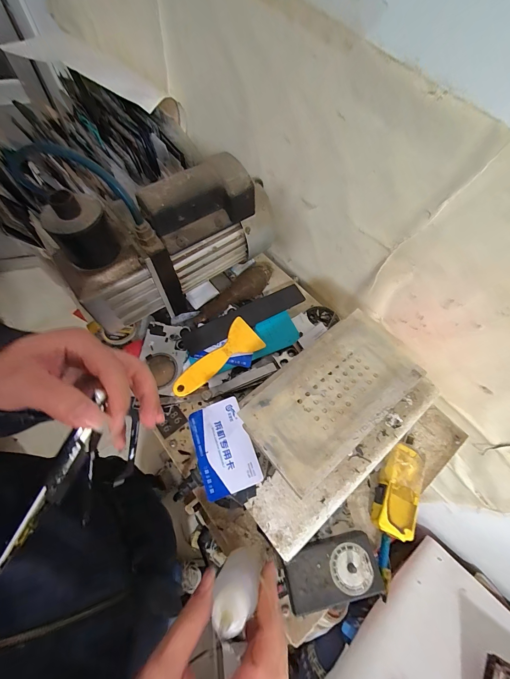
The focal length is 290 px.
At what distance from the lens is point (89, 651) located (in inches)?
10.13

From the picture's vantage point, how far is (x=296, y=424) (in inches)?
9.82

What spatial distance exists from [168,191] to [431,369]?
438mm

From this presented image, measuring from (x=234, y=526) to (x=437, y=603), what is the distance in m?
0.65

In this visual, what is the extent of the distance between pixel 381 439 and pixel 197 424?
187mm

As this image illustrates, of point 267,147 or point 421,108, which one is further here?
point 267,147

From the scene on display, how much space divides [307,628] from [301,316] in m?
0.35

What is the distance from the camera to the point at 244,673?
0.19m

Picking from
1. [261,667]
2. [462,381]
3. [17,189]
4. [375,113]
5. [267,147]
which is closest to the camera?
[261,667]

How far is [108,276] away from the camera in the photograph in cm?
31.2

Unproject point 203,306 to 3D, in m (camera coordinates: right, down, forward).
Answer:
(-0.078, -0.050, 0.439)

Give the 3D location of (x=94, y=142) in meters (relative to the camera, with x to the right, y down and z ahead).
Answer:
(-0.354, -0.434, 0.642)

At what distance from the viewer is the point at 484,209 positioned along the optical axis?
0.906ft

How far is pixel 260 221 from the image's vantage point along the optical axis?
391mm

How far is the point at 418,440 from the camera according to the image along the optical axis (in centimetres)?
36.9

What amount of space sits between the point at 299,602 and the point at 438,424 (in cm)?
26.0

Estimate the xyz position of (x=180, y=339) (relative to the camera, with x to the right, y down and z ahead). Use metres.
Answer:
(-0.107, 0.000, 0.417)

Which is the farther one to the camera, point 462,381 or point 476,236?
point 462,381

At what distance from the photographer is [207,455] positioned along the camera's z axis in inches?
11.02

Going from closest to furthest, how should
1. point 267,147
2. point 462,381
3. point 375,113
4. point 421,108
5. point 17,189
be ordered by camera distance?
1. point 421,108
2. point 375,113
3. point 462,381
4. point 267,147
5. point 17,189

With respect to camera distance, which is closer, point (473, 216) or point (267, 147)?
point (473, 216)

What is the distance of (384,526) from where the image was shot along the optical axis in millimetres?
303

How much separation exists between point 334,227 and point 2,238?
1.66m
